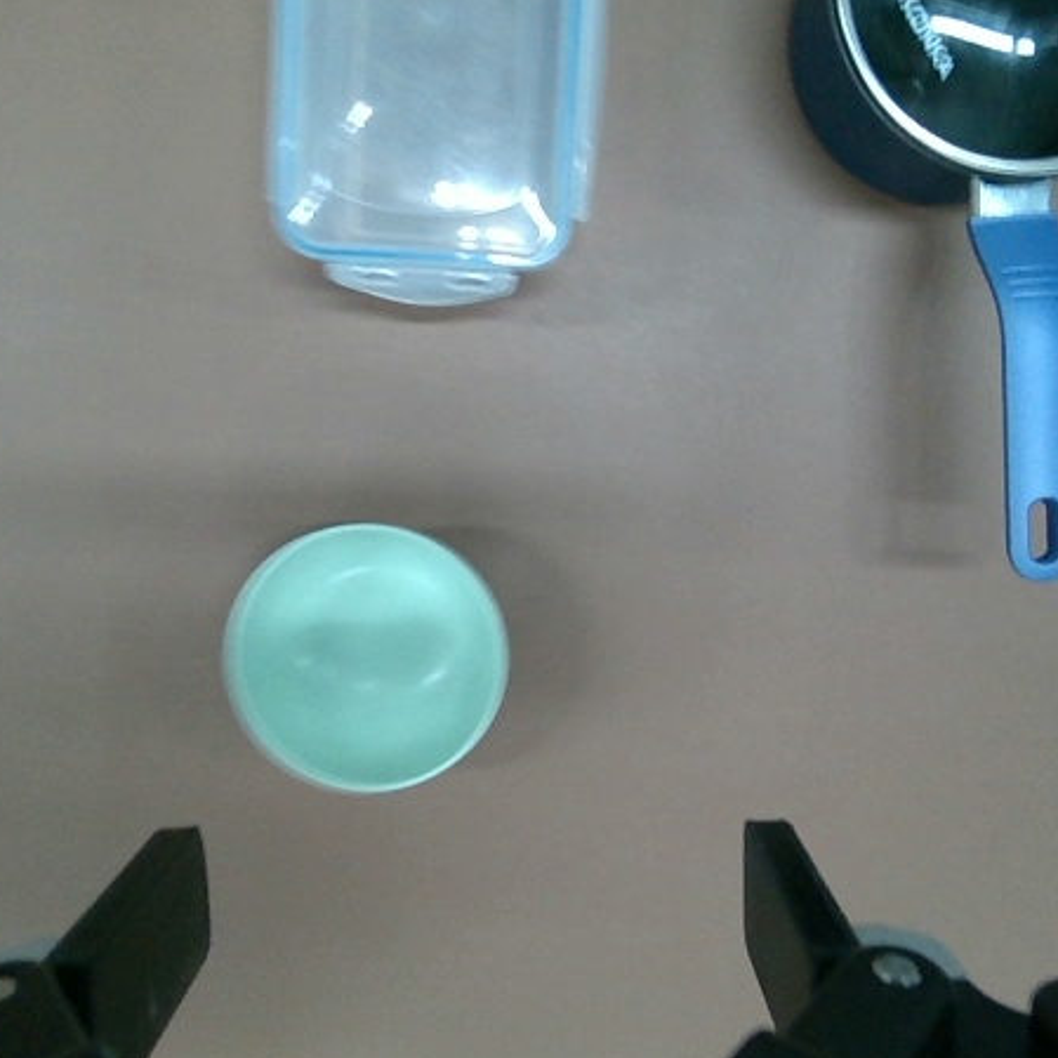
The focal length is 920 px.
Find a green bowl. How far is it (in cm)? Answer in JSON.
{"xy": [368, 658], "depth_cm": 48.8}
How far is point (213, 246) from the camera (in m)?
0.464
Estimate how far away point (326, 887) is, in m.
0.509
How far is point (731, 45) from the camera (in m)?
0.455
